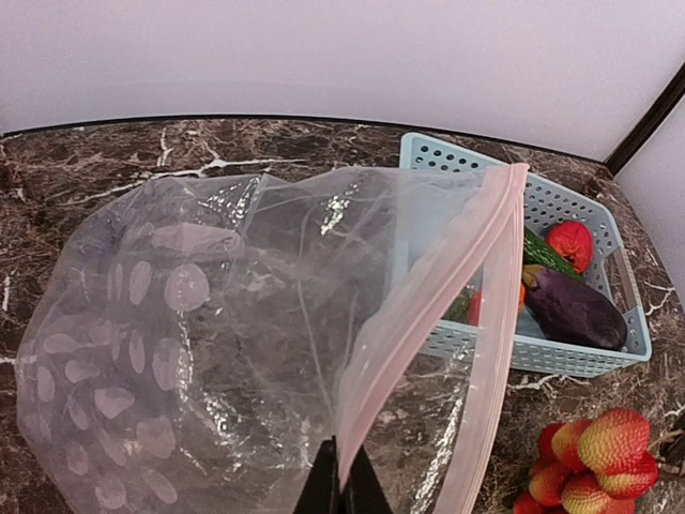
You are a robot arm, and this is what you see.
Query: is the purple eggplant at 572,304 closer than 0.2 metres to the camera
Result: No.
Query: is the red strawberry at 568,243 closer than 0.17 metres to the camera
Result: No.
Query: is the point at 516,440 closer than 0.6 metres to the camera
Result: Yes.
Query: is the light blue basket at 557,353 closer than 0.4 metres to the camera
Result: Yes.
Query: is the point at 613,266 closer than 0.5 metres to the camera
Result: Yes.
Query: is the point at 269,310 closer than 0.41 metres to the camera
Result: Yes.
